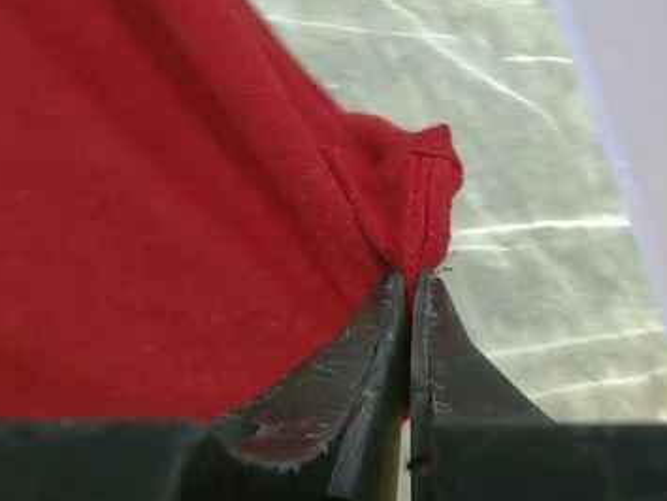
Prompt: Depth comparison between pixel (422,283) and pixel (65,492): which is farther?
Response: pixel (422,283)

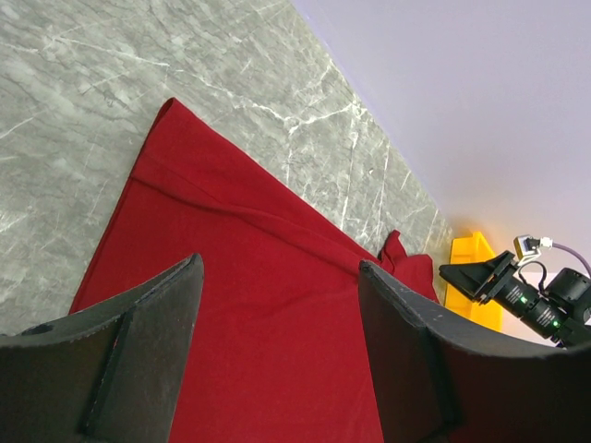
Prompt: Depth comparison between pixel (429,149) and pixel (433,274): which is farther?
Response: pixel (433,274)

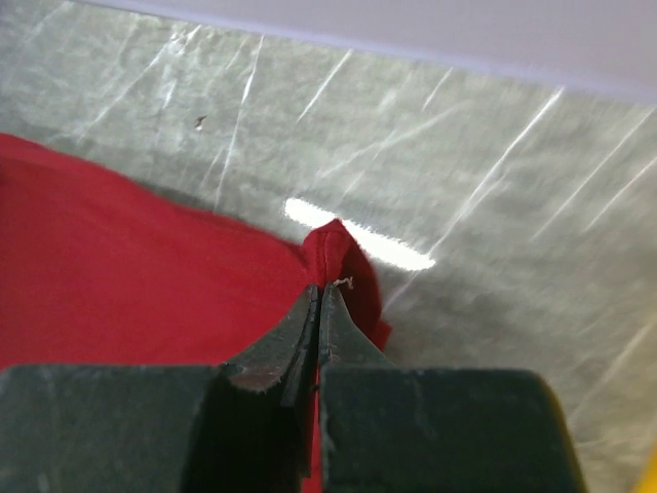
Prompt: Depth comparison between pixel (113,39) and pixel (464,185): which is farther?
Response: pixel (113,39)

